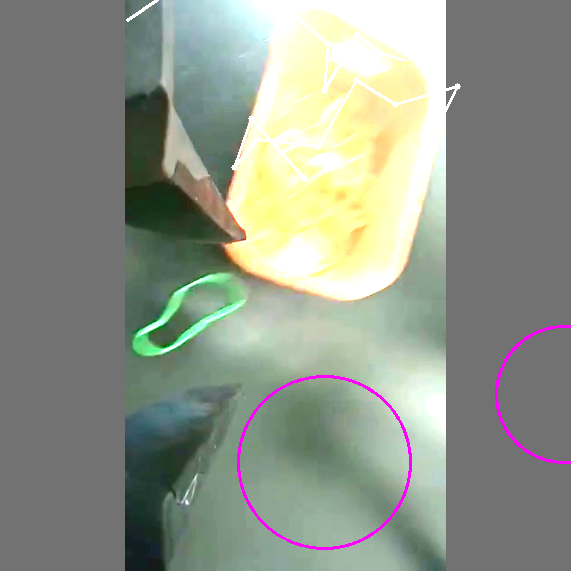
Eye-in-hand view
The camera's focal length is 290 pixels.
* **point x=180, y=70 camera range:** 0.19 m.
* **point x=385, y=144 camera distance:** 0.20 m.
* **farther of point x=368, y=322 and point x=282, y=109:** Point x=368, y=322.
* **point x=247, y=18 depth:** 0.20 m.
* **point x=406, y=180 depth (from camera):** 0.18 m.
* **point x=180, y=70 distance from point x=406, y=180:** 0.17 m.
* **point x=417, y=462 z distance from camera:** 0.25 m.
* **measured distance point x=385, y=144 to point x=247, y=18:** 0.13 m.
